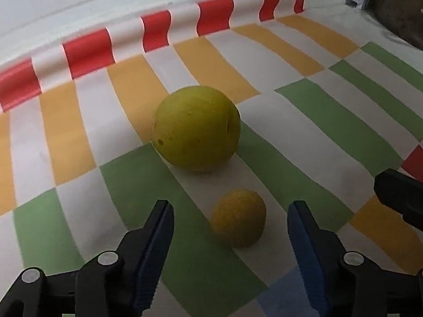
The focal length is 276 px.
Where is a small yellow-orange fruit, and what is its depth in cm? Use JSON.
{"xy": [238, 217], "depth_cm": 12.4}
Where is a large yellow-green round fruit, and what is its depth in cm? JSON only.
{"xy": [197, 128], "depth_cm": 13.9}
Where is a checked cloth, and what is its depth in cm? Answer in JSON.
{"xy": [345, 119], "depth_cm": 20.6}
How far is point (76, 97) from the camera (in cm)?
20.5
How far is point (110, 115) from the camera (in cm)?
19.3
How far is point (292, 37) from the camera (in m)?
0.29
